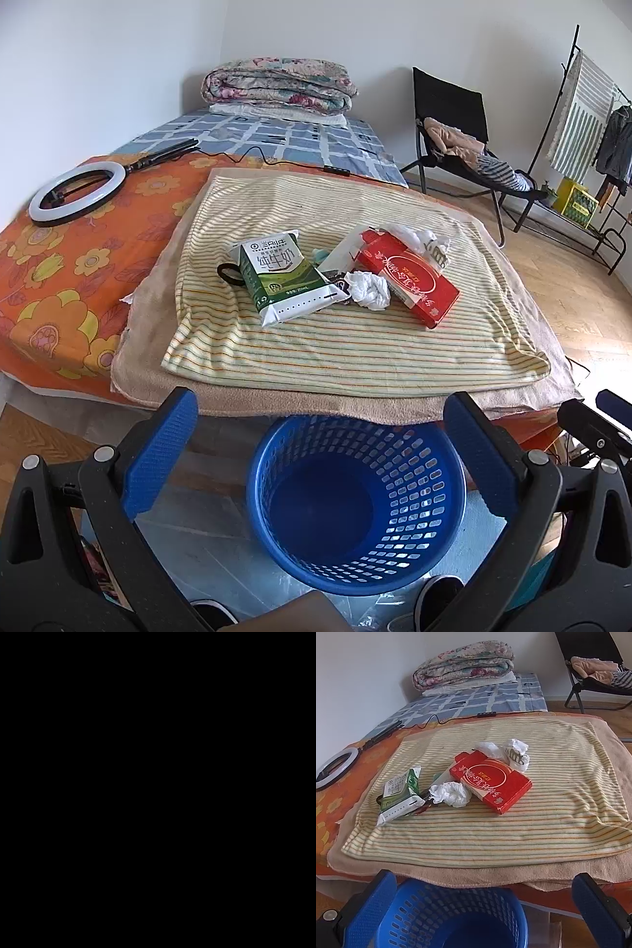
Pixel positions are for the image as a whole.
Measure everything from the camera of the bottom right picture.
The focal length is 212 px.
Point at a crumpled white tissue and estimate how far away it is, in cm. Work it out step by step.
Location: (452, 794)
Edges: (428, 790), (471, 797)
Size in pixels = √((471 - 428)² + (797 - 790)²) = 44 px
Real size ≈ 7.4 cm
Distance from the camera = focal length · real size / size in pixels = 212 · 7.4 / 44 = 35.7 cm
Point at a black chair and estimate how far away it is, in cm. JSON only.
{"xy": [590, 643], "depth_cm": 112.4}
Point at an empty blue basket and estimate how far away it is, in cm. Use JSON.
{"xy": [452, 942], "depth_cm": 47.1}
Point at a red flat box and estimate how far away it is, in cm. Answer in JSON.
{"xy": [493, 784], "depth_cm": 34.8}
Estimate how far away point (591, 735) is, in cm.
47.9
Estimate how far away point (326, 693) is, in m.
0.717
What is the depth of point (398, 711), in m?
1.321
